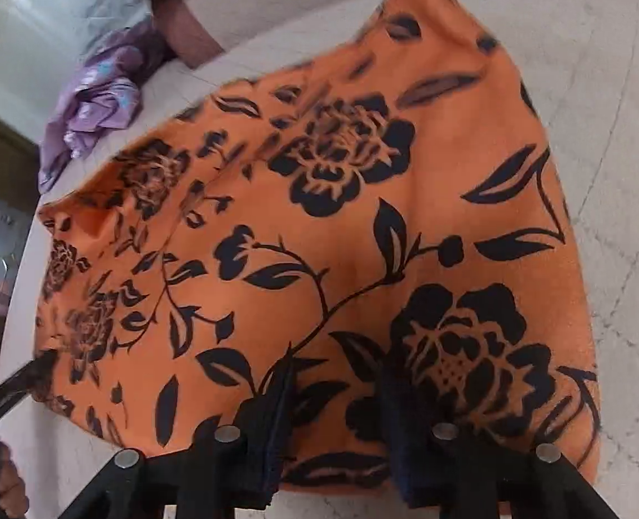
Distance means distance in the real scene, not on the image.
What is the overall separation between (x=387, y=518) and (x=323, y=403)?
55mm

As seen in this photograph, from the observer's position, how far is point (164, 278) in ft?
0.64

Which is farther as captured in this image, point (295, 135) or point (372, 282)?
point (295, 135)

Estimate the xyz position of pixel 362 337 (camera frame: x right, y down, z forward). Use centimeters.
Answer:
(1.6, 2.9, 12.6)

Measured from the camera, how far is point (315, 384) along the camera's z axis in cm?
12.2

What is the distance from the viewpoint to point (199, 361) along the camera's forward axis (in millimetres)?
153

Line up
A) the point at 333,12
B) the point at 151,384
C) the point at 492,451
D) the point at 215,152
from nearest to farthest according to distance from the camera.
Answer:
the point at 492,451 < the point at 151,384 < the point at 215,152 < the point at 333,12

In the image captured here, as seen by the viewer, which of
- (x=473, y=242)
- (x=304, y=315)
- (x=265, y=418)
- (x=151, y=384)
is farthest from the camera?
(x=151, y=384)

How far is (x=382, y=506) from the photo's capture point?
0.11 meters

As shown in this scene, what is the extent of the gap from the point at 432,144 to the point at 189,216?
0.15 metres

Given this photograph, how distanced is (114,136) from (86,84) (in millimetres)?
106

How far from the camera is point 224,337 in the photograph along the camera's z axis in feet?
0.49

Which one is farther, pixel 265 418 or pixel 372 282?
pixel 372 282

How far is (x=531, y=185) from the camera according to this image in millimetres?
110

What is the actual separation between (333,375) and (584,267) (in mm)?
112

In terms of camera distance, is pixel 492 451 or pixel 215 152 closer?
pixel 492 451

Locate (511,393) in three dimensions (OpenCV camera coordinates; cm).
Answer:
(6.0, 4.1, 8.8)

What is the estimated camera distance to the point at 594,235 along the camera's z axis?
0.11 metres

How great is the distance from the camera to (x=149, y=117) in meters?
0.41

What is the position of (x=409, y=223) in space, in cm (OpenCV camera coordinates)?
(3.6, -1.5, 13.4)

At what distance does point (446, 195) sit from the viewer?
0.13 metres

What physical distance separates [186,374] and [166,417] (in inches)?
1.04

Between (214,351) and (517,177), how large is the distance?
0.15m
